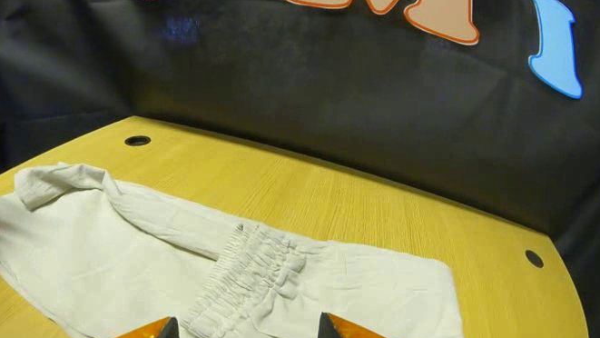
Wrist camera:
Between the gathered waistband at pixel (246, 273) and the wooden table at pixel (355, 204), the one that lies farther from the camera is the wooden table.
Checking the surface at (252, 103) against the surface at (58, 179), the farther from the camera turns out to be the surface at (252, 103).
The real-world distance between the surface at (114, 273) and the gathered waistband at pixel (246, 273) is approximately 14.5 centimeters.
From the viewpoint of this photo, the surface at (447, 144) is 52.1 centimeters away.
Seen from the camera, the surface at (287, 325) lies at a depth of 21.3 centimeters.
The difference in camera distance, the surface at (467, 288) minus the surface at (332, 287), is 6.2 centimeters.
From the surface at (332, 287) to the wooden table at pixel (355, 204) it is 23.9 centimeters.
